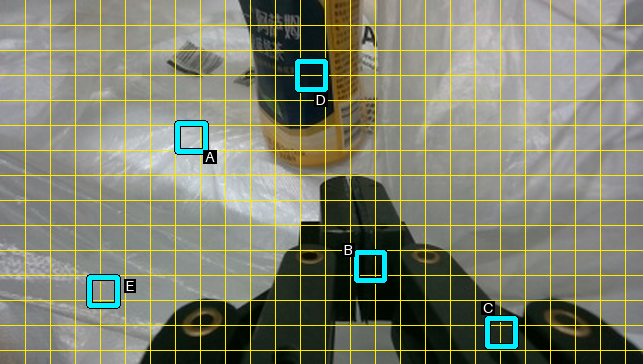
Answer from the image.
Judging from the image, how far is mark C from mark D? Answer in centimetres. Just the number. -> 11.8
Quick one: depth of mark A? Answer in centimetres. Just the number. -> 20.6
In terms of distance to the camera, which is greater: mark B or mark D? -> mark D
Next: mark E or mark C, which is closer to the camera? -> mark C
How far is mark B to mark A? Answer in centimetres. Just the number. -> 16.5
